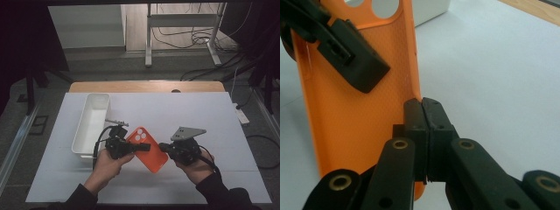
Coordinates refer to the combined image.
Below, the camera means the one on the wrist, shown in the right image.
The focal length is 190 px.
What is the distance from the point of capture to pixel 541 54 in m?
0.317

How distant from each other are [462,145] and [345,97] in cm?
10.4

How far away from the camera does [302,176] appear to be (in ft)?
0.664

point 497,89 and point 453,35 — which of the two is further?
point 453,35

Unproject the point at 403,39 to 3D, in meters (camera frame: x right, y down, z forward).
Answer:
(-0.010, -0.040, 0.115)

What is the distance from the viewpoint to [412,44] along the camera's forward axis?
0.102 meters

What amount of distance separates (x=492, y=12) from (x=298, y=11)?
0.383 metres

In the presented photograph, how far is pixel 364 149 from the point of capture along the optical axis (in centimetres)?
14.1

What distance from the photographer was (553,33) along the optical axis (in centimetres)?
34.7

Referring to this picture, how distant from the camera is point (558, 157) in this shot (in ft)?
0.730

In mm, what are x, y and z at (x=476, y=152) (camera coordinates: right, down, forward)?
(19, 16, 67)

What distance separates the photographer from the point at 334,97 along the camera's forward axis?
143 mm

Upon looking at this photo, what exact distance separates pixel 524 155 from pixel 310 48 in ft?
0.784

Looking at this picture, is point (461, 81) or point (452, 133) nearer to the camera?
point (452, 133)

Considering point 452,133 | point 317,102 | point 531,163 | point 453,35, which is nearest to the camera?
point 452,133

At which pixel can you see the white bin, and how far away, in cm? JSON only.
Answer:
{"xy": [432, 10], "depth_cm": 34.7}

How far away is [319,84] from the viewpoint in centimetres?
14.2

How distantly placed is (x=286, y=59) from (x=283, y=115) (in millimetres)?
120
